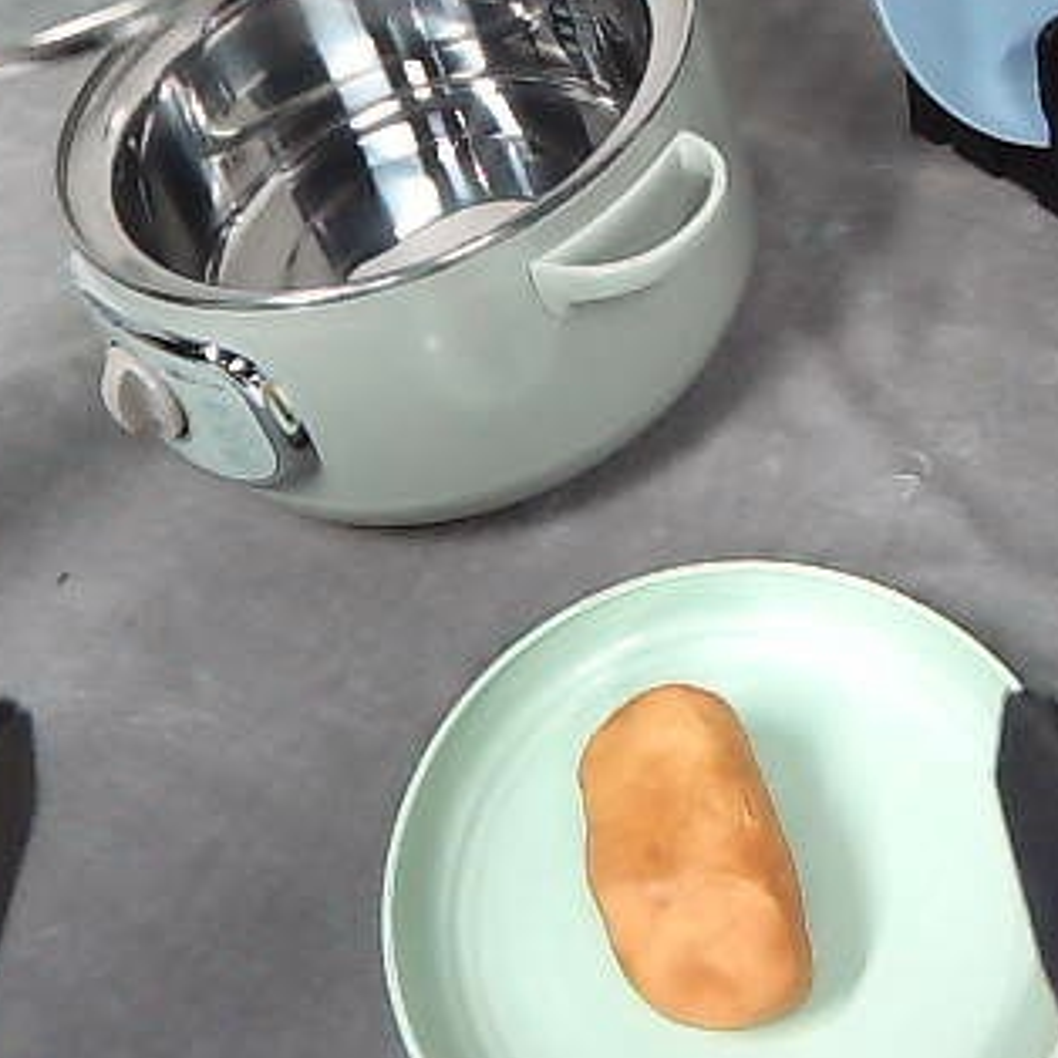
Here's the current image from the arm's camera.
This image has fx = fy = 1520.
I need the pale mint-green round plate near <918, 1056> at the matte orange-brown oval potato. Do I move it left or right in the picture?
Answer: left
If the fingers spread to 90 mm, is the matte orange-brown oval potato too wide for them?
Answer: no
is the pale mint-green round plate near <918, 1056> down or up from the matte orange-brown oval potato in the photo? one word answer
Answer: down
